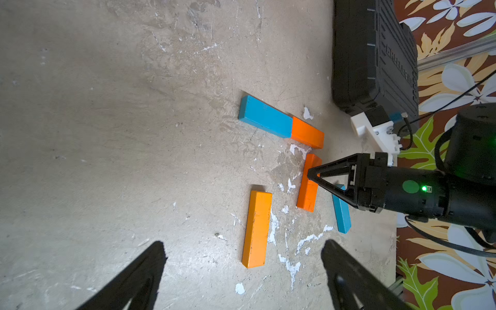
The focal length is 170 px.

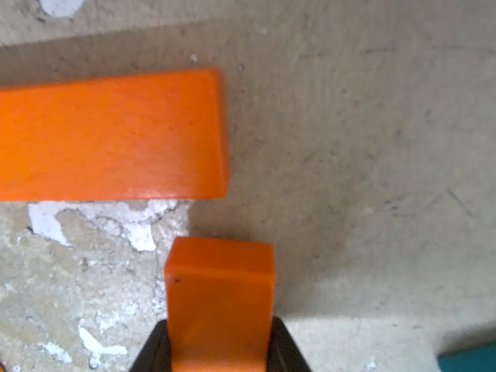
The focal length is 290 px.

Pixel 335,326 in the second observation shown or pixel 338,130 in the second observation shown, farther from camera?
pixel 335,326 in the second observation shown
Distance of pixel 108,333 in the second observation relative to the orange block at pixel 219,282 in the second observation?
about 7.1 centimetres
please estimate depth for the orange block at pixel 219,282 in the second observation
about 7.5 centimetres
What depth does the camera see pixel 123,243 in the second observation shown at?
about 9.6 centimetres
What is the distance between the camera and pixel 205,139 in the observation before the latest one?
about 20.0 centimetres
